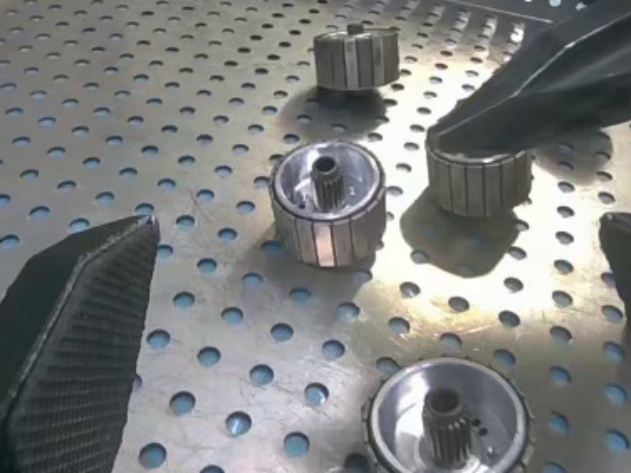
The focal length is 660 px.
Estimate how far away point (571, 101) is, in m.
0.130
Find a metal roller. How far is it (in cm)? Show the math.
Position in the image: (358, 59)
Opposite edges: (314, 57), (398, 57)
Span in pixels = 398 − 314 = 84 px
Actual span ≈ 3.4 cm
Distance from the camera = focal length × actual span ÷ span in pixels = 660 × 3.4 ÷ 84 = 26.7 cm
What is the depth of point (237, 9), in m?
0.346
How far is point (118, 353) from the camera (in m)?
0.081
